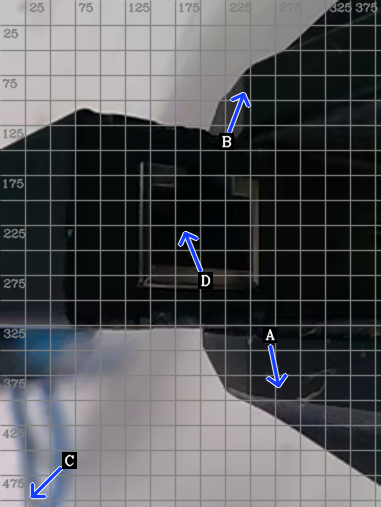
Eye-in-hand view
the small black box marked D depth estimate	3 inches.
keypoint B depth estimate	3 inches.
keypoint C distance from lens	12 inches.
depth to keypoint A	3 inches.
